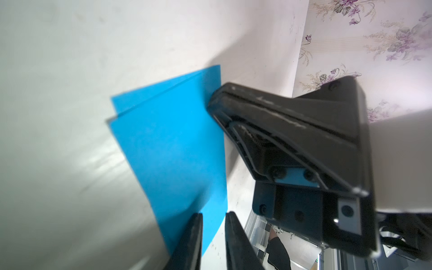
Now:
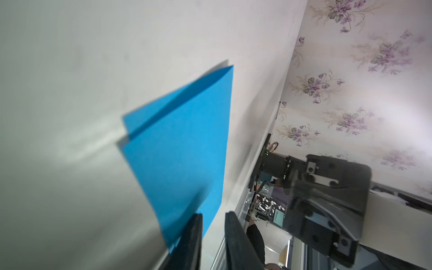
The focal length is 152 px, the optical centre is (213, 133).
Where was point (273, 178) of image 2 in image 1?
hidden
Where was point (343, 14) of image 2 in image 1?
[351, 6]
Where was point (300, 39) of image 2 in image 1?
[307, 37]
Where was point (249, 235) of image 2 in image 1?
[272, 248]
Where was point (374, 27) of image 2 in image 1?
[387, 14]
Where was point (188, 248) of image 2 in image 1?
on the gripper
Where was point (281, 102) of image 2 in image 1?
hidden
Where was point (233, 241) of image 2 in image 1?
on the gripper
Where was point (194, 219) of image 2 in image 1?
on the gripper
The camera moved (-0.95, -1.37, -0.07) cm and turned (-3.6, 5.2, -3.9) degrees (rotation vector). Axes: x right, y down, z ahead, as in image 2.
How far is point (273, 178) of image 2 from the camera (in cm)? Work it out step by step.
Same point in image 1: hidden, so can't triangulate
Estimated depth: about 46.2 cm
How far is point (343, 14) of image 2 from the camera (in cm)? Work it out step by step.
Same point in image 1: (351, 6)
Lens distortion: small, but non-square pixels can throw off triangulation
Estimated depth: about 48.3 cm
